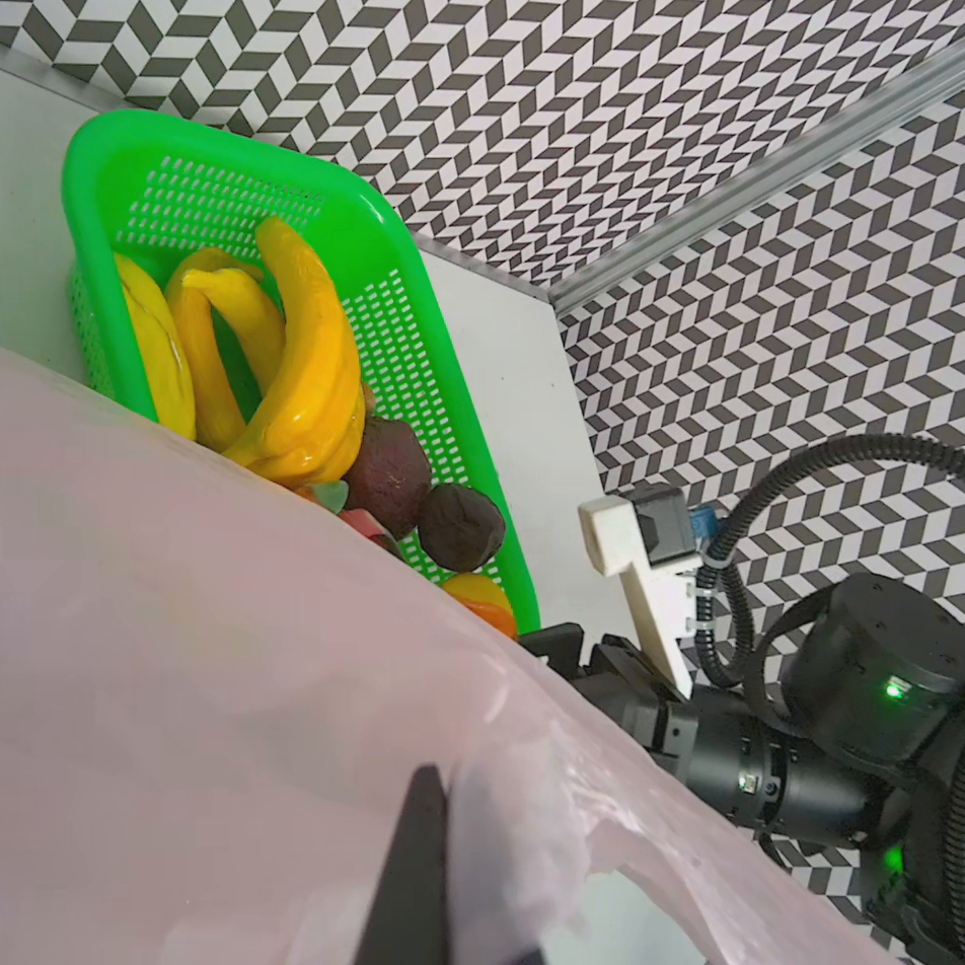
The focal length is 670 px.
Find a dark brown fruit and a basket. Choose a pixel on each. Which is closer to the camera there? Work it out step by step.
Dark brown fruit: pixel (463, 527), depth ≈ 45.7 cm
Basket: pixel (166, 186), depth ≈ 41.3 cm
Compare the depths: 41.3 < 45.7
Closer: basket
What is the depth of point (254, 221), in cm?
47.5
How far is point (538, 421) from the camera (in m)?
0.79
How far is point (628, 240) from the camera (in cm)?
85.4
